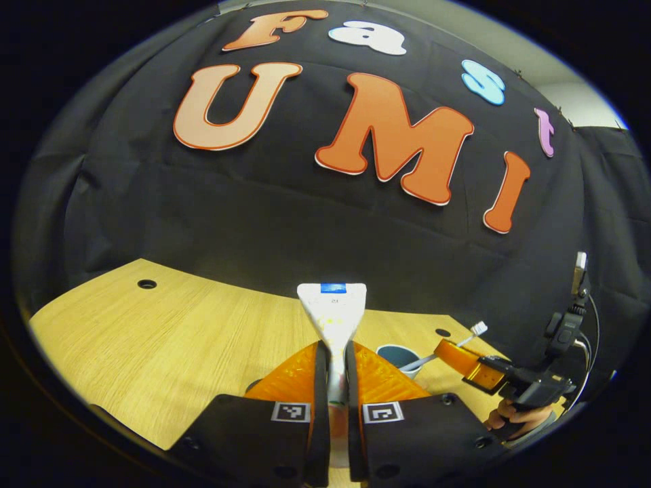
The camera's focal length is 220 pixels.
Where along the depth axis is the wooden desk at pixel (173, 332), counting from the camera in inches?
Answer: 14 inches.
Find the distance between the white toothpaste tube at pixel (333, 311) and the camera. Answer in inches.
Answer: 5 inches.
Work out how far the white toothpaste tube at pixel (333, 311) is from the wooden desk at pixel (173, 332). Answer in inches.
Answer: 17 inches.
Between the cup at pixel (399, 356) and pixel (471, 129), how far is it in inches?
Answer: 28 inches.
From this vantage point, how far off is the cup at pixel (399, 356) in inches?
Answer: 15 inches.
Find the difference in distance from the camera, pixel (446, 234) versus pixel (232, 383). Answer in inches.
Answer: 11 inches.
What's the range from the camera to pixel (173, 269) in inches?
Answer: 23 inches.
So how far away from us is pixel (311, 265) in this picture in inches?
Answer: 22 inches.
